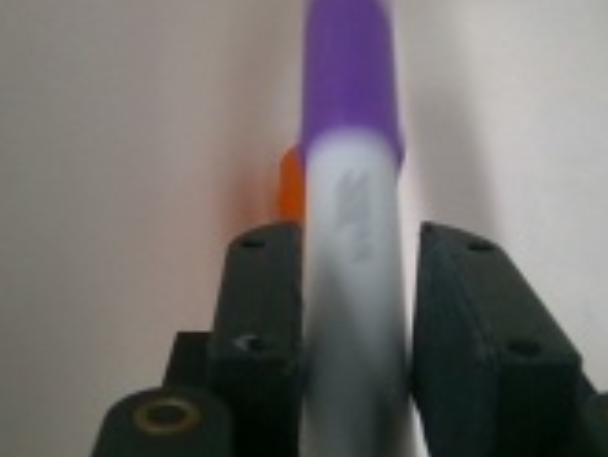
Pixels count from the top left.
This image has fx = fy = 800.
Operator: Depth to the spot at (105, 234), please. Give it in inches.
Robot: Looks like 4.6 inches.
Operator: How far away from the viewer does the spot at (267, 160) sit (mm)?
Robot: It's about 188 millimetres away.
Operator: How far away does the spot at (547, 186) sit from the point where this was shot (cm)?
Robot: Maybe 19.0 centimetres.
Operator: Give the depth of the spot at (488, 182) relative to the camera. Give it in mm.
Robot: Maybe 194 millimetres.
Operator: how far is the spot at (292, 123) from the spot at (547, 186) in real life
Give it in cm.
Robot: Close to 6.3 centimetres.
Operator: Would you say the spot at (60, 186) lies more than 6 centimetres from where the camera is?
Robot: Yep.
